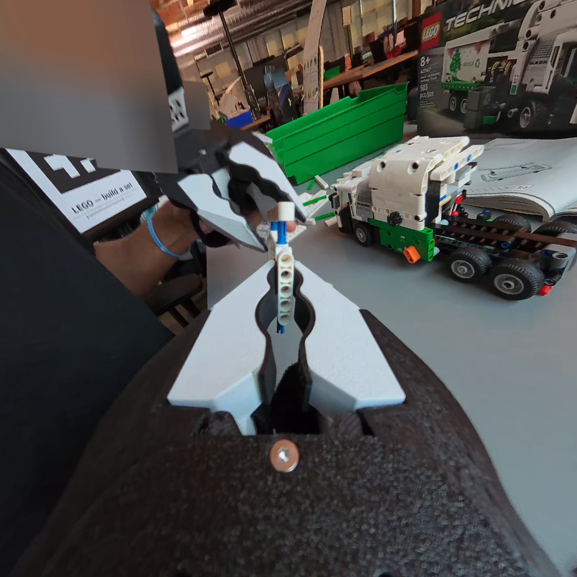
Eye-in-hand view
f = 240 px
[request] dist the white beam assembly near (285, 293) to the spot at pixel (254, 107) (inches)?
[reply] About 117.5in.
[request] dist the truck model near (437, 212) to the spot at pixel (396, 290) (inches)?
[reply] About 3.0in.
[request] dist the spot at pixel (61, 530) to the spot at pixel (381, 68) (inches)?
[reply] About 138.6in.
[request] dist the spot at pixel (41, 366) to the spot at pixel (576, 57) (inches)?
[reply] About 24.9in.
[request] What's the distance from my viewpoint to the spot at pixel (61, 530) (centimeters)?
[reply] About 4.3cm.
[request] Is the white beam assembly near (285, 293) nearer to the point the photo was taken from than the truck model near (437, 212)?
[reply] Yep.
